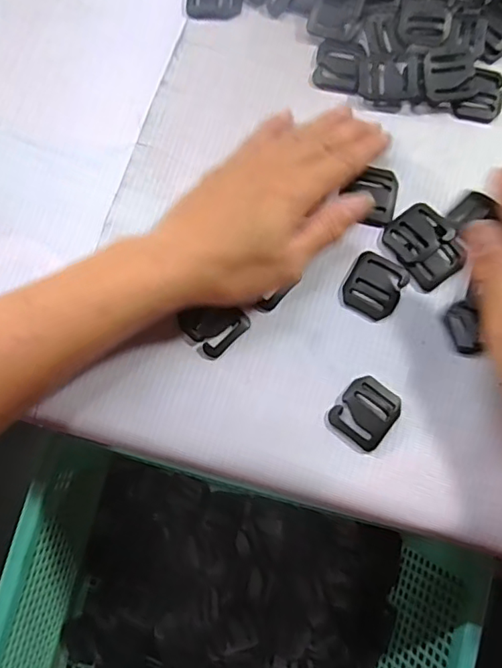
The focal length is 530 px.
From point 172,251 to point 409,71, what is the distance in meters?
0.20

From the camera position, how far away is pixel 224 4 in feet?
1.17

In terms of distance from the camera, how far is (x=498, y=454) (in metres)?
0.28

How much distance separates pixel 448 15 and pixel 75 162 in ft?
0.81

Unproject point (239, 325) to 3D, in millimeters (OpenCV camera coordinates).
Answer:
(-6, -4, 297)

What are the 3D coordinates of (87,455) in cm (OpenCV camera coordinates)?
(-13.2, 9.9, 41.9)

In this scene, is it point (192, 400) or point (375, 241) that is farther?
point (375, 241)

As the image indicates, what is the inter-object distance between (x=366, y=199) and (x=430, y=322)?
0.253 ft

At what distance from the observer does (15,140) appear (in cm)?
32.3

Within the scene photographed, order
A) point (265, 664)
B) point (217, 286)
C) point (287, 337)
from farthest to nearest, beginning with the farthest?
1. point (265, 664)
2. point (287, 337)
3. point (217, 286)

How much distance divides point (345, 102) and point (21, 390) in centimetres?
25.5

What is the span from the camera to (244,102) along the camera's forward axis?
0.34 meters

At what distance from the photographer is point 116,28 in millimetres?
347

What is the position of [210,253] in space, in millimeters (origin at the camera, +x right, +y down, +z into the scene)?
(-20, -39, 260)

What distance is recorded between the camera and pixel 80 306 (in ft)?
0.79

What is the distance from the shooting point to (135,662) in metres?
0.39

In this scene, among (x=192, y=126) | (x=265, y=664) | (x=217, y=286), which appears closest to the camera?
(x=217, y=286)

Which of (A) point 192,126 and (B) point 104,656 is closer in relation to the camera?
(A) point 192,126

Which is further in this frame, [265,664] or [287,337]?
[265,664]

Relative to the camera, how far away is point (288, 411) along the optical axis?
28.5cm

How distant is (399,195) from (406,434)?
0.14 metres

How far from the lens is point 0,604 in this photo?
31.7 centimetres

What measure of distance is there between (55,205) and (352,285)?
17.9 cm
